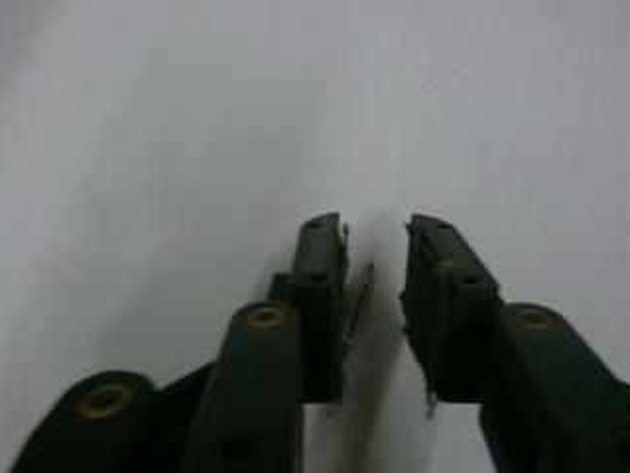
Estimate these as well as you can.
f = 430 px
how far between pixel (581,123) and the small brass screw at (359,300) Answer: 0.097 metres
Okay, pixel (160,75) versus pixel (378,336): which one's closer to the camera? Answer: pixel (378,336)
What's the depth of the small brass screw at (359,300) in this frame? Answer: 0.119 metres
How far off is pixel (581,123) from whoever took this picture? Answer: 0.138 metres
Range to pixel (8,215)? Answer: 0.123 metres
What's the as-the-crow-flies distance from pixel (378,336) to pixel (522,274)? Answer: 0.047 metres
